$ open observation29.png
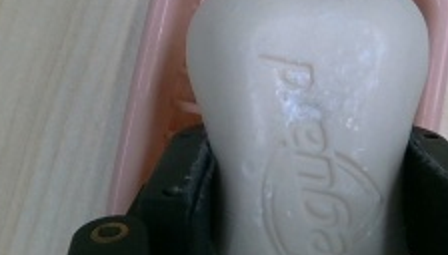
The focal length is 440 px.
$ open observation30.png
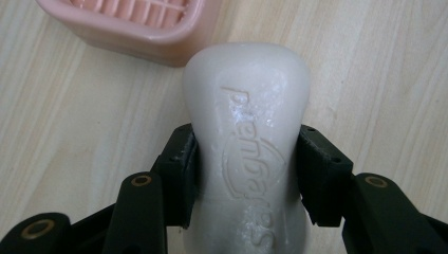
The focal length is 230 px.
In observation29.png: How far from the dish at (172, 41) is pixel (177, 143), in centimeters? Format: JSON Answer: {"estimate_cm": 4.6}
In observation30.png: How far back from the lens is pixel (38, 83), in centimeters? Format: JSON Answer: {"estimate_cm": 13.8}
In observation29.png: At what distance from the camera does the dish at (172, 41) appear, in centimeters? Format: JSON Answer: {"estimate_cm": 12.4}
